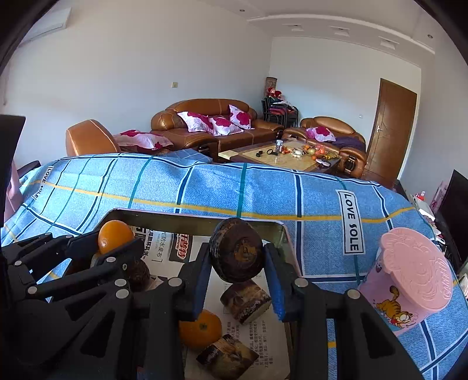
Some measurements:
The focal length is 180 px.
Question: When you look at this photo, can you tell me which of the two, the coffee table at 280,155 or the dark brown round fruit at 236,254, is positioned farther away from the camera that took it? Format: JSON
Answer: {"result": "coffee table"}

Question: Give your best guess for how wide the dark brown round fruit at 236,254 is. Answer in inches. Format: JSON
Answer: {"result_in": 1.4}

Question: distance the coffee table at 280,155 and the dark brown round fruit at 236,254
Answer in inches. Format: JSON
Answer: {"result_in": 60.9}

